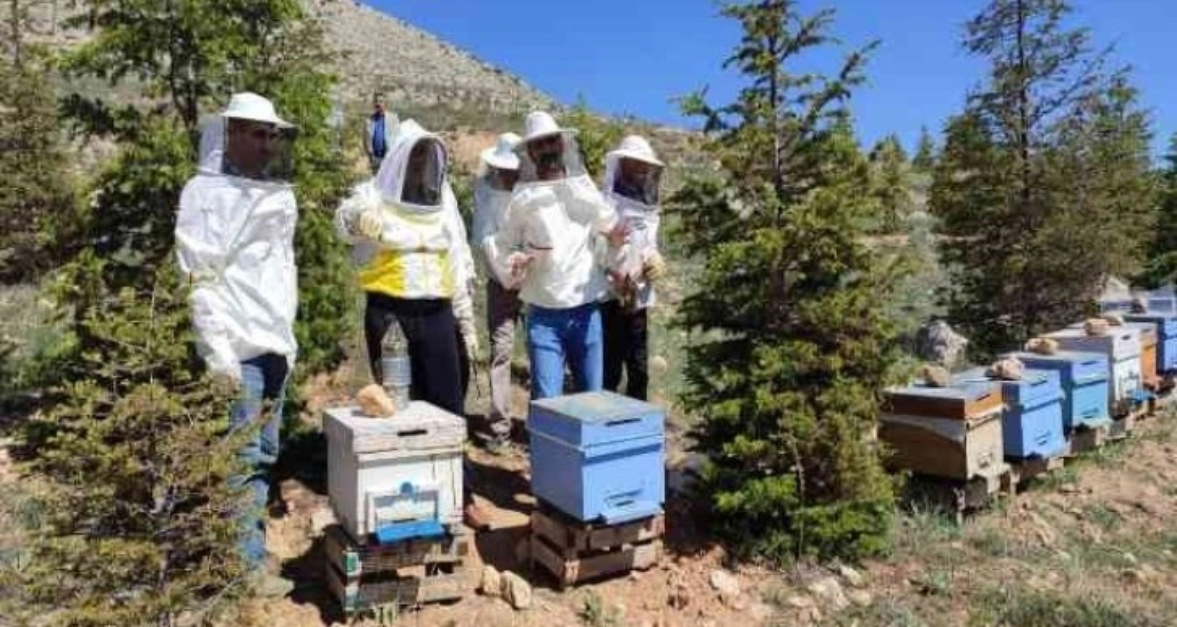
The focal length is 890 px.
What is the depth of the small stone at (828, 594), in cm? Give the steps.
Opposite edges: (815, 578), (844, 607)
True span: about 23.1 cm
Apparent span = sqrt((844 - 815)^2 + (607 - 578)^2) = 41 px
Depth = focal length * true span / apparent span = 890 * 23.1 / 41 = 501.4 cm
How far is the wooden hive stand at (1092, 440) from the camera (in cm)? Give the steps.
Opposite edges: (1069, 444), (1111, 430)
True span: about 37.6 cm
Apparent span = sqrt((1111 - 1069)^2 + (444 - 430)^2) = 44 px
Depth = focal length * true span / apparent span = 890 * 37.6 / 44 = 760.5 cm
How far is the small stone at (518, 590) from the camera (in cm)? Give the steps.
Opposite edges: (516, 574), (516, 609)
True span: about 17.7 cm
Apparent span = 609 - 574 = 35 px
Depth = focal length * true span / apparent span = 890 * 17.7 / 35 = 450.1 cm
